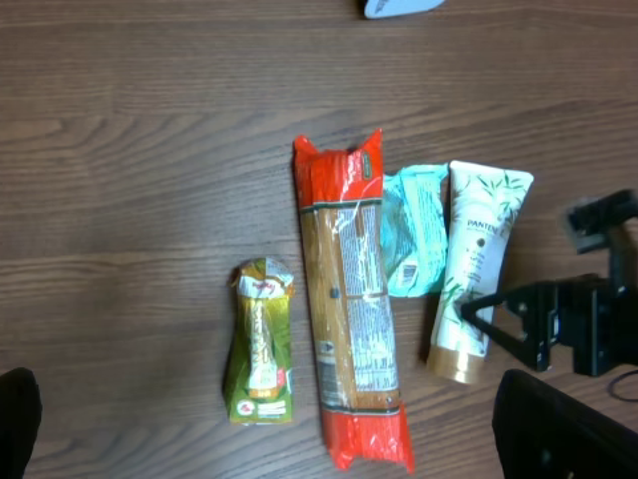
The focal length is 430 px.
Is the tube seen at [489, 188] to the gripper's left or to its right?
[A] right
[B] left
A
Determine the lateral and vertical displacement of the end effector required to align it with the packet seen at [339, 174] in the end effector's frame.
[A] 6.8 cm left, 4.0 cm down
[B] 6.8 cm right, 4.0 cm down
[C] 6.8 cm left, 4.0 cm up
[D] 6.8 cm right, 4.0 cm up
B
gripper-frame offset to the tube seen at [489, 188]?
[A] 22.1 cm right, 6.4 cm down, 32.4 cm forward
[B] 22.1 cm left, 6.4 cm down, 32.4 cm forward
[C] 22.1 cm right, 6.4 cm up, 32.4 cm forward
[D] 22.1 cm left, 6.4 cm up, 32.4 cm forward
A
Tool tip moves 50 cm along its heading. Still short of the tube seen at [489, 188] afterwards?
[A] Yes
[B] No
B
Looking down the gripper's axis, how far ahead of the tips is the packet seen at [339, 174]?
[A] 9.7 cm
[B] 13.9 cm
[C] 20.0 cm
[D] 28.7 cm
D
